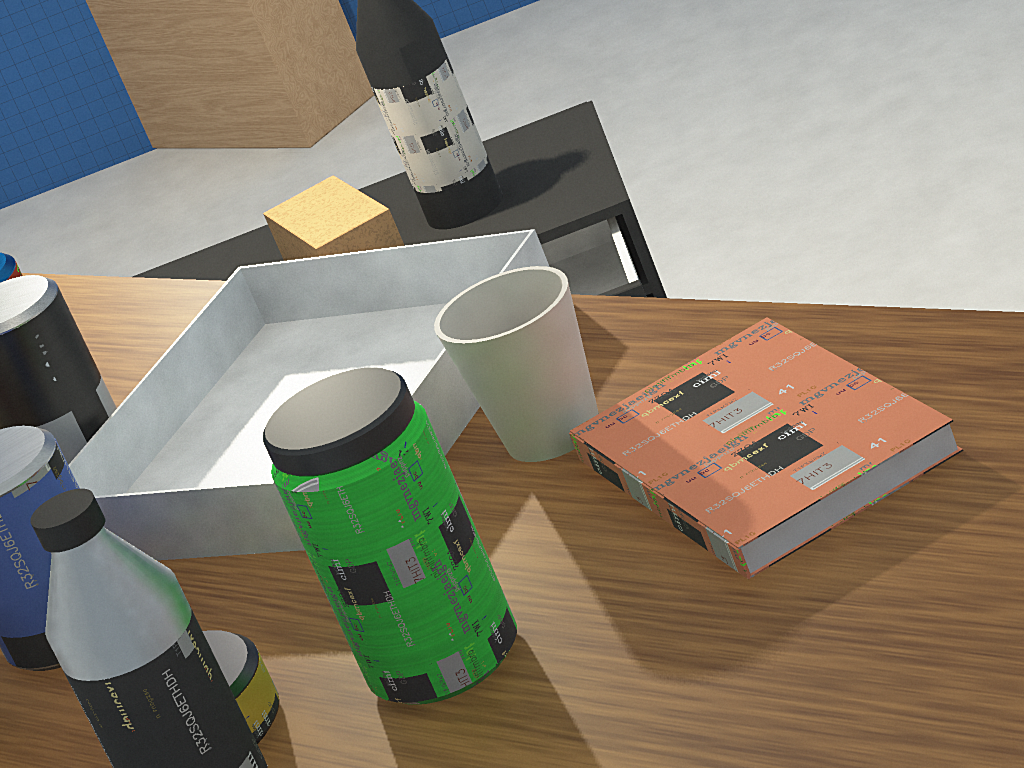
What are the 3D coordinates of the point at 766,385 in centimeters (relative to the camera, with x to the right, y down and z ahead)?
(12.8, 0.1, 156.7)

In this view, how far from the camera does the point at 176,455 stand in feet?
5.822

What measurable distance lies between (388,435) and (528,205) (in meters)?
1.501

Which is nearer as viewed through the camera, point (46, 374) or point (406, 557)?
point (406, 557)

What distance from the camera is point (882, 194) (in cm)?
365.7

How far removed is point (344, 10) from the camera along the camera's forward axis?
459.5 centimetres

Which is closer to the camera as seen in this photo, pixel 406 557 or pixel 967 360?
pixel 406 557

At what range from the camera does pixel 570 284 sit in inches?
114.26

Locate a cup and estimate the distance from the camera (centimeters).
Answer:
[522, 358], 158.2 centimeters

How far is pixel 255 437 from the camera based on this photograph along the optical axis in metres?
1.758

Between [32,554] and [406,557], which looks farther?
[32,554]

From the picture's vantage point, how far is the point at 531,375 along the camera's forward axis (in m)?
1.589

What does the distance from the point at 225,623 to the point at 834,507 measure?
0.332 metres

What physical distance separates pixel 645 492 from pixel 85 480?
14.22 inches

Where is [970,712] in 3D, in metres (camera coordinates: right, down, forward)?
(0.192, 0.137, 1.300)

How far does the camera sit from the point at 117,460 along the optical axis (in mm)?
1752

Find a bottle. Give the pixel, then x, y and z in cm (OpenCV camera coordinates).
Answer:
(135, 648), at (-16.5, 11.6, 135.9)

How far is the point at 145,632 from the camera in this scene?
1.359 metres

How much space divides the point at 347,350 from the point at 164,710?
0.473 meters
